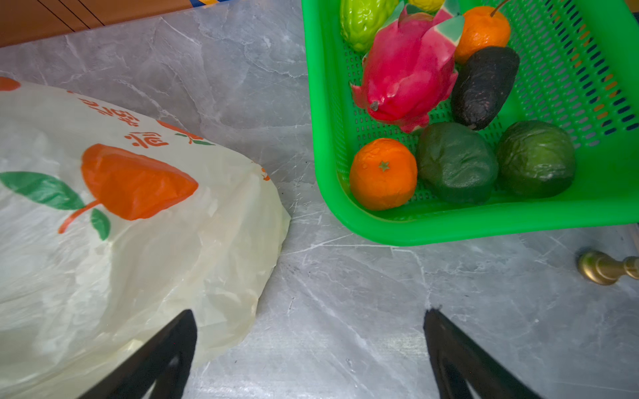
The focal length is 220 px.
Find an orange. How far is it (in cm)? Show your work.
Position in the image: (382, 176)
Opposite edges: (383, 138), (383, 209)
Size in the image = 209 - 138 = 71 px
Actual size ≈ 6.8 cm
Depth = focal length · actual size / size in the image = 220 · 6.8 / 71 = 21.1 cm
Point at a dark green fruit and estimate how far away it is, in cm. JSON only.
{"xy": [456, 157], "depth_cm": 20.5}
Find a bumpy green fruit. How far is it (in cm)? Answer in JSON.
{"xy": [364, 15], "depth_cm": 25.9}
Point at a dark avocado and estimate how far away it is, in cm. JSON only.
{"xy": [484, 82], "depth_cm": 23.1}
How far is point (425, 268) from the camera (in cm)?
24.2
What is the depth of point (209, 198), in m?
0.172
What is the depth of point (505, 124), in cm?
26.9
